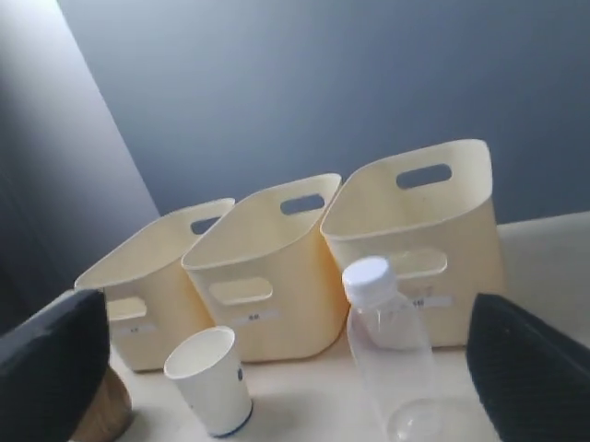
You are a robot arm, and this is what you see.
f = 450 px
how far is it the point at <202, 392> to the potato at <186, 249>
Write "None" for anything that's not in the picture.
None
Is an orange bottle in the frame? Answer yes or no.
No
